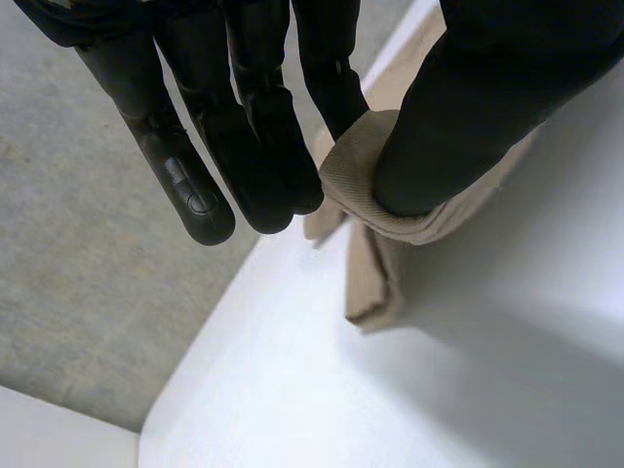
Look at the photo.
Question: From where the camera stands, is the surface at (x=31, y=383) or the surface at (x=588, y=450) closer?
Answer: surface at (x=588, y=450)

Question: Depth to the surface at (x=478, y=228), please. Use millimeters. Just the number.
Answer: 280

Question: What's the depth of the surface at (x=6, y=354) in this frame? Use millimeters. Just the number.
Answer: 601

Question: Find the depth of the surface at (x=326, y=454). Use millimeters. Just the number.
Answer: 276

